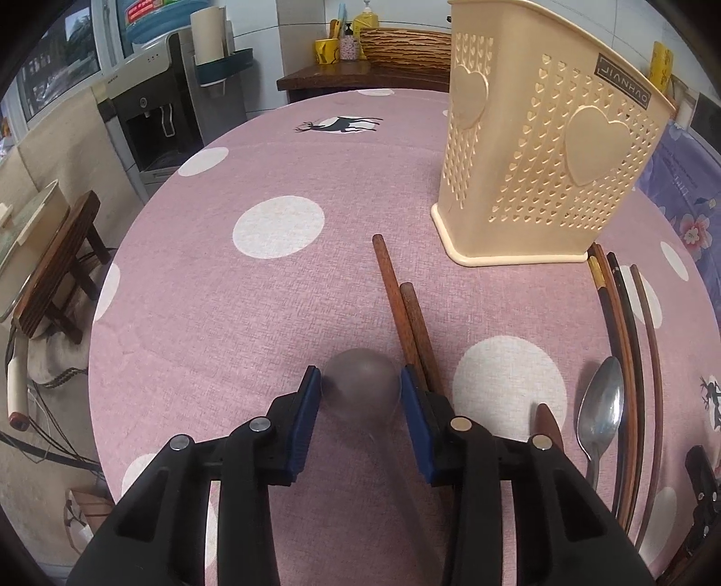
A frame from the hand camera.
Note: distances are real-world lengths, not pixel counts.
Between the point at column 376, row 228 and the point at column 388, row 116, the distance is 0.248 m.
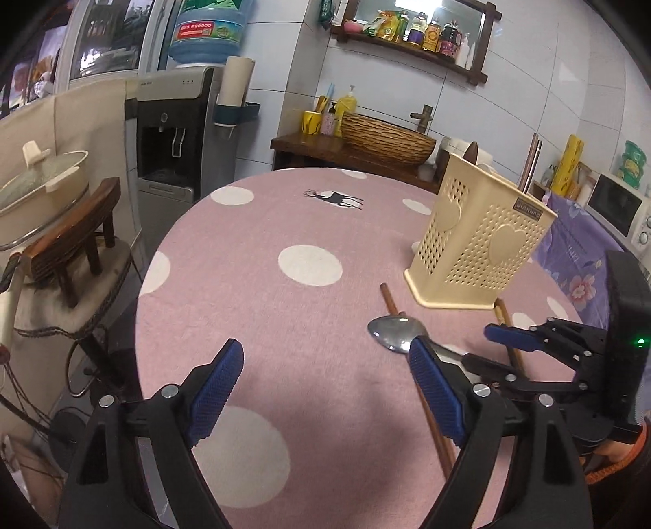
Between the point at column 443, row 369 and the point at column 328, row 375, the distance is 0.108 m.
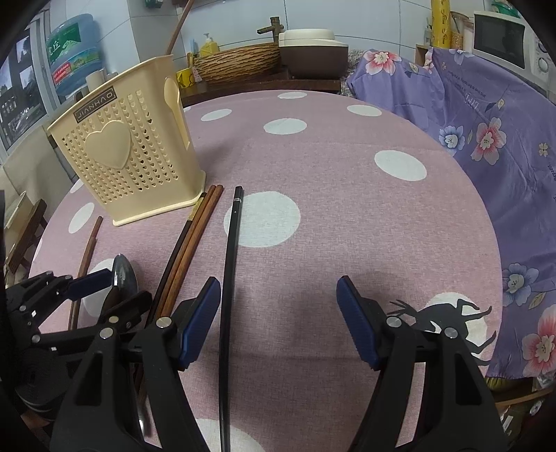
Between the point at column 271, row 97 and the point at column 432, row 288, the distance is 0.507 m.
